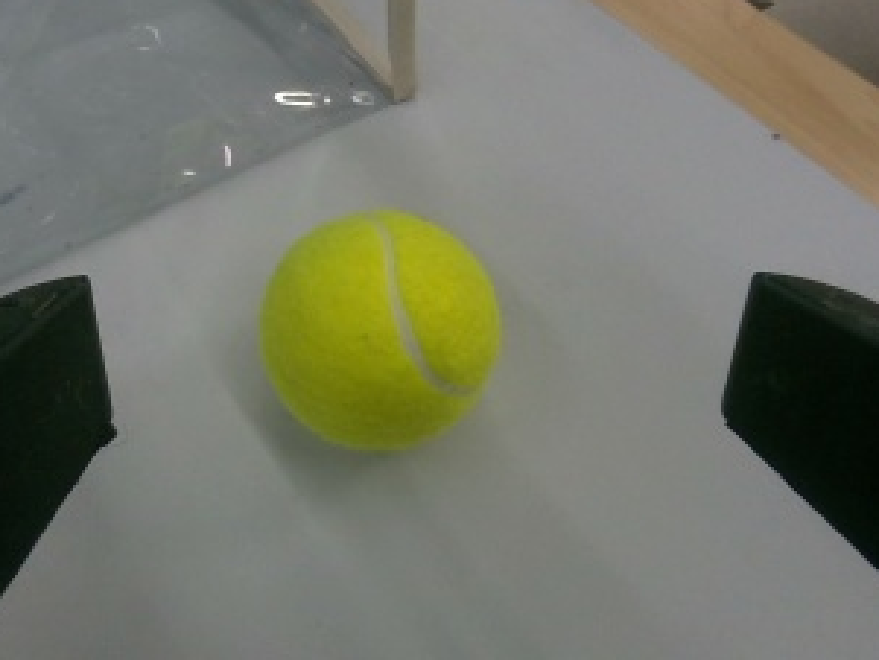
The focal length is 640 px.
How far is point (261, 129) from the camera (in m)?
0.258
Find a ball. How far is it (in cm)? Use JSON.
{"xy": [381, 328], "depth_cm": 15.1}
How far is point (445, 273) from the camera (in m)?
0.158
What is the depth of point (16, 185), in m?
0.238
